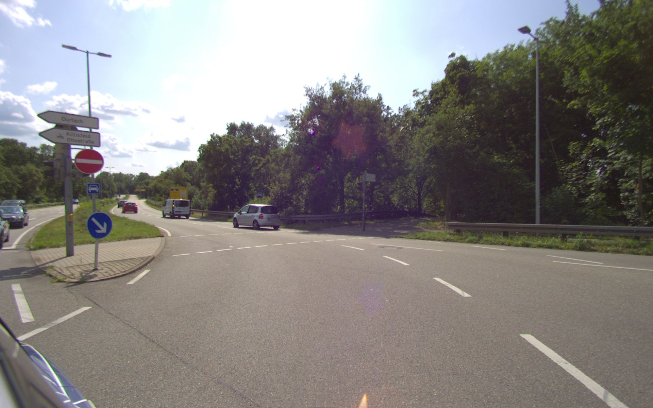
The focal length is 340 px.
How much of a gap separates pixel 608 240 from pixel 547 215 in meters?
5.24

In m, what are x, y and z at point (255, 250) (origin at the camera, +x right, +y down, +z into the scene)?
(-2.12, 1.50, 10.95)

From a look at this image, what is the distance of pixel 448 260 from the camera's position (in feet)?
29.5

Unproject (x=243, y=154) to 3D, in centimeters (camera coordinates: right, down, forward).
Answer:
(-908, -539, 3930)

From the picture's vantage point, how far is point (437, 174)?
66.1 feet

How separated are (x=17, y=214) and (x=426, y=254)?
27.3m

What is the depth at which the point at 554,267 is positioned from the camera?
790 centimetres

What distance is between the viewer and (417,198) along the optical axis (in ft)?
121

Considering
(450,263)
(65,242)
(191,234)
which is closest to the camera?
(450,263)

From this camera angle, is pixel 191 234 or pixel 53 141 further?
pixel 191 234

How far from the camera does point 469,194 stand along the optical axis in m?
18.9

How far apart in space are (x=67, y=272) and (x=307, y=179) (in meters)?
20.3

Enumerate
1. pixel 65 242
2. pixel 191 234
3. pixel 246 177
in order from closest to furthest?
pixel 65 242, pixel 191 234, pixel 246 177

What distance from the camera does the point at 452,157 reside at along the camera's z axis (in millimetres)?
18928

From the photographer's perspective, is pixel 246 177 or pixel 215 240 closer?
pixel 215 240

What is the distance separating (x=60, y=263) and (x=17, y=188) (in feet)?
270

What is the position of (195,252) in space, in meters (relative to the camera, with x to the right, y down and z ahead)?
(-3.99, 1.52, 10.76)

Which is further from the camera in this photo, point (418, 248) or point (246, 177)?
point (246, 177)

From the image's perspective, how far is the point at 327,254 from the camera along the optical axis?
10.0 metres

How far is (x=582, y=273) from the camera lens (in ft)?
23.4

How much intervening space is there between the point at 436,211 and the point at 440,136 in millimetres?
28543

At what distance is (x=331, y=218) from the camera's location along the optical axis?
23.7 m

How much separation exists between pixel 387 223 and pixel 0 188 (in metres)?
77.1
